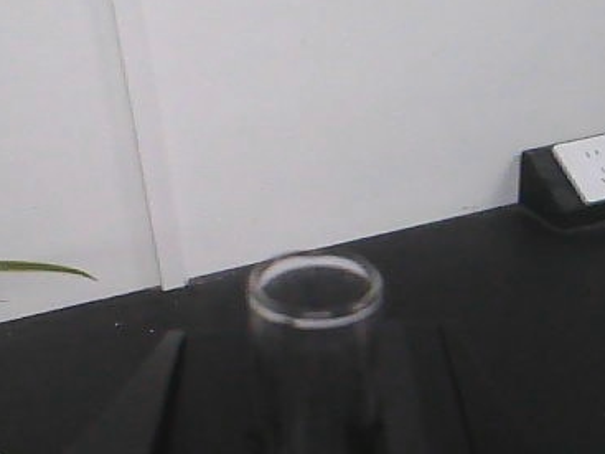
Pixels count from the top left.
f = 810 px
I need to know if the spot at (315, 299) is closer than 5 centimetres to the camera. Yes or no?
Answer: no
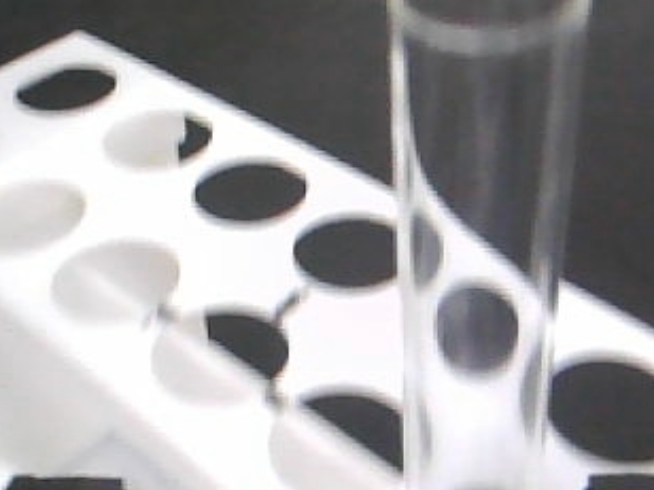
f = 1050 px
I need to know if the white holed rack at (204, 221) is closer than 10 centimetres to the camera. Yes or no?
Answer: no
